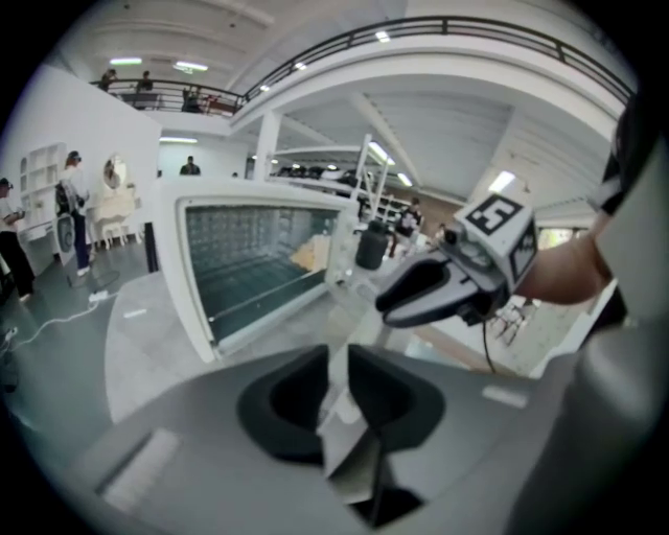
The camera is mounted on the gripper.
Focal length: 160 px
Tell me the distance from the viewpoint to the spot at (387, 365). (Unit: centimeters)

6.7 cm

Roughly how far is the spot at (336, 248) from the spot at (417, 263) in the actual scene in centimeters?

25.8 cm

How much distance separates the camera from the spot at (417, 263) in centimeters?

18.7 cm

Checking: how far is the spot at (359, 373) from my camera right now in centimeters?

8.6 cm

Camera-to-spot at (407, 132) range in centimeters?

224.1 cm

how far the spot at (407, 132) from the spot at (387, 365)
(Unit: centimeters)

363.1 cm

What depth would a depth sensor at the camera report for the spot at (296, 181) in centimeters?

195.6 cm

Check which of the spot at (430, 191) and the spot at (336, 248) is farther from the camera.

the spot at (430, 191)

